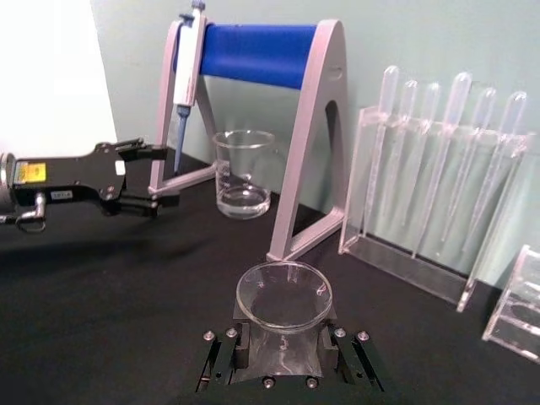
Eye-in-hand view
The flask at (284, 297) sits 17 centimeters from the camera.
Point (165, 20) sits 67 centimeters from the camera.
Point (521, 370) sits 29 centimeters from the camera.
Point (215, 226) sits 49 centimeters from the camera.
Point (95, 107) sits 97 centimeters from the camera.
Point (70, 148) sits 97 centimeters from the camera.
